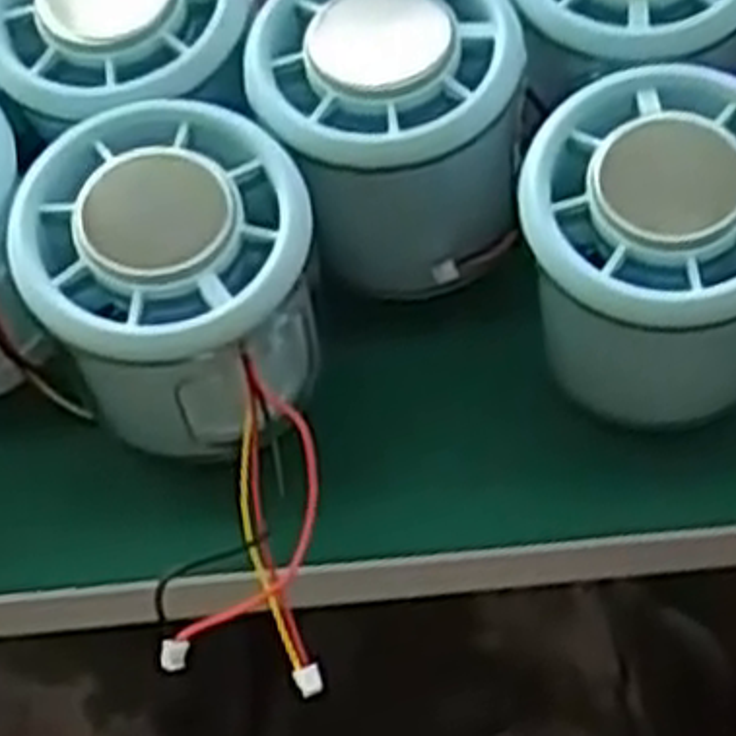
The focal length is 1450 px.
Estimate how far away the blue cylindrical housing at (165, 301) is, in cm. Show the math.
Edges: (162, 100), (165, 457)
True size ≈ 7.3 cm
Apparent size = √((165 - 162)² + (457 - 100)²) = 357 px
Distance from the camera = focal length × true size / apparent size = 1450 × 7.3 / 357 = 29.6 cm
